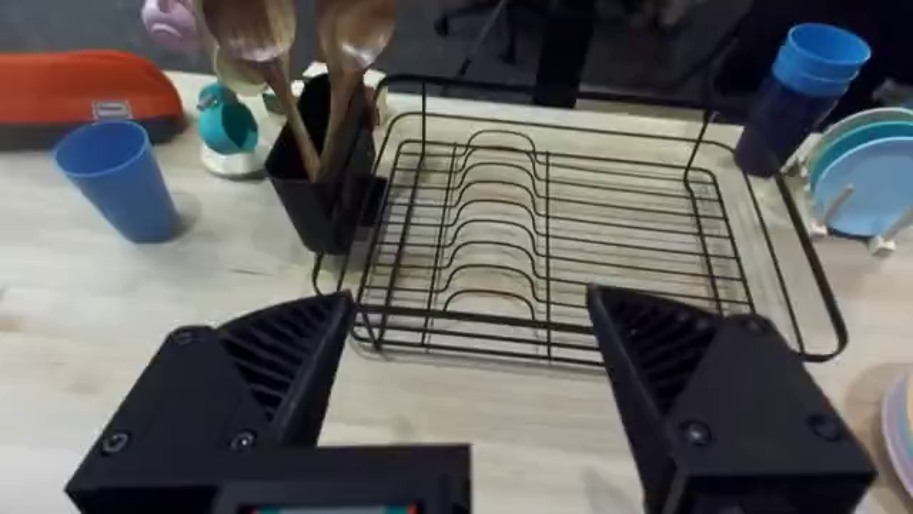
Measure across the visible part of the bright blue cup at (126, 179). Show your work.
Actual size ~ 7.1 cm
Endpoints: (96, 207), (153, 155)
Size in pixels = sqrt((153 - 96)**2 + (207 - 155)**2) = 77 px
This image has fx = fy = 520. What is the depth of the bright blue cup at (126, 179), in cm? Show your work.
Depth = focal length * actual size / size in pixels = 520 * 7.1 / 77 = 47.9 cm
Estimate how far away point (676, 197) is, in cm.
59.8
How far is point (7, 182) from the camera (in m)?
0.58
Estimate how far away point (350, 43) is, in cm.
44.4
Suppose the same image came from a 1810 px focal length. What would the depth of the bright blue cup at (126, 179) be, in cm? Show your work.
Depth = focal length * actual size / size in pixels = 1810 * 7.1 / 77 = 166.9 cm
